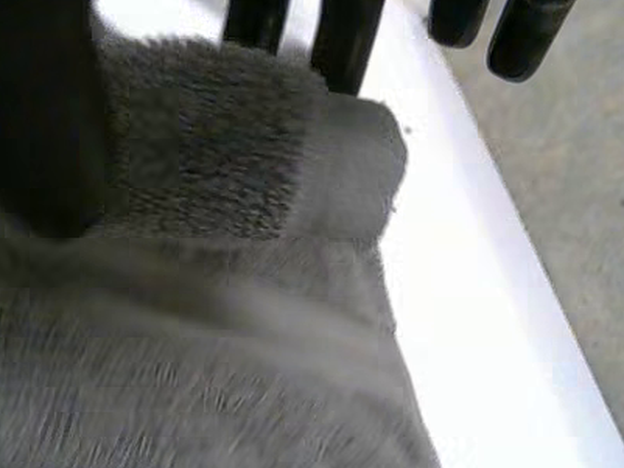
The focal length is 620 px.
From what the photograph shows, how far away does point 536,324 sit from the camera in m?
0.539

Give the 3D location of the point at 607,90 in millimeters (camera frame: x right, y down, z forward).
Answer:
(320, -156, 676)

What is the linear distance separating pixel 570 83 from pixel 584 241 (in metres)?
0.187

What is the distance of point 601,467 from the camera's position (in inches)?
19.40

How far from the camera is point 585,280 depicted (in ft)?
2.100

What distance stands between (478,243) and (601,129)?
255mm

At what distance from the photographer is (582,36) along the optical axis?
71.0 cm

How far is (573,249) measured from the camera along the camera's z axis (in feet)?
2.149

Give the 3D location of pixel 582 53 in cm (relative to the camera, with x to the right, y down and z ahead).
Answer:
(30.6, -20.5, 70.4)

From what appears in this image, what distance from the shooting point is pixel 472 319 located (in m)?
0.423

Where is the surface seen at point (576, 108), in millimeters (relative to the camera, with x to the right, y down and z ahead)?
(293, -140, 692)

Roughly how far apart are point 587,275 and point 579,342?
68 mm

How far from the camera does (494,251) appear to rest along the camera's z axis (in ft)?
1.788

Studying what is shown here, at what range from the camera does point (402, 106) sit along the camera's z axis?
542 millimetres

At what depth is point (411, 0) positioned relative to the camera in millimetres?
801

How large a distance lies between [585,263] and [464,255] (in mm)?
235
